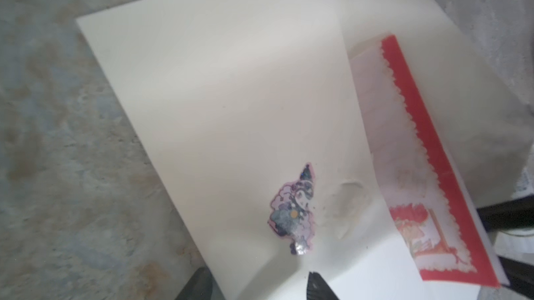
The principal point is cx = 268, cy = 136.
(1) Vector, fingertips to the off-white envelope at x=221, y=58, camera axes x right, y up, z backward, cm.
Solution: (-1.5, 8.8, 0.1)
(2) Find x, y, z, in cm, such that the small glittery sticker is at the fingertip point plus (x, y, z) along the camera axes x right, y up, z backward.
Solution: (1.6, 2.0, -1.2)
